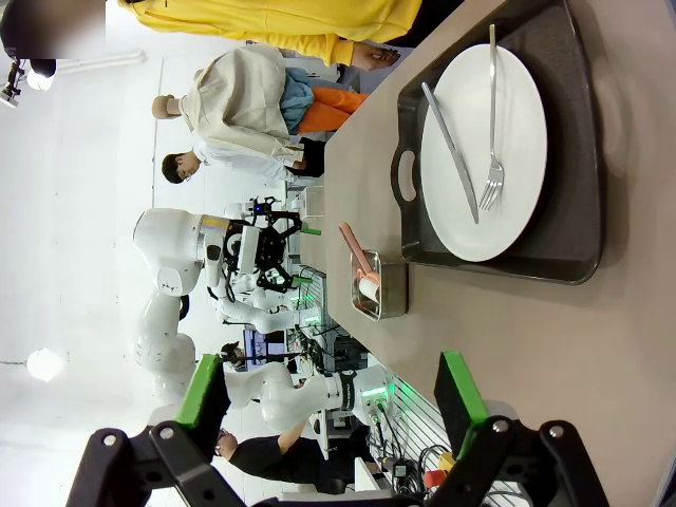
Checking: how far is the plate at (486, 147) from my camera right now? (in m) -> 0.41 m from the camera.
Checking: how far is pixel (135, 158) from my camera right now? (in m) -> 3.31 m from the camera.
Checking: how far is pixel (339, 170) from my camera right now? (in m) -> 1.11 m from the camera.
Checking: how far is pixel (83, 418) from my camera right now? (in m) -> 3.22 m from the camera.
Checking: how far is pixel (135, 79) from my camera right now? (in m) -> 3.24 m from the camera.
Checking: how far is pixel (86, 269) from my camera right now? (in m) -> 3.23 m from the camera.
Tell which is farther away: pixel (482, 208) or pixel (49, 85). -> Pixel (49, 85), by depth.
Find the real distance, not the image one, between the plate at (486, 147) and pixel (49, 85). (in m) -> It comes to 4.37 m.
